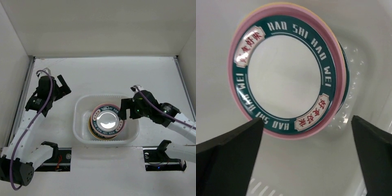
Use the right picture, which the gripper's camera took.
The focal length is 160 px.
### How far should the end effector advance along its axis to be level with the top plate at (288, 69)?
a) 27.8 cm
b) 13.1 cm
b

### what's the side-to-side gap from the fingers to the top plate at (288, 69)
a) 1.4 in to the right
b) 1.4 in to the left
b

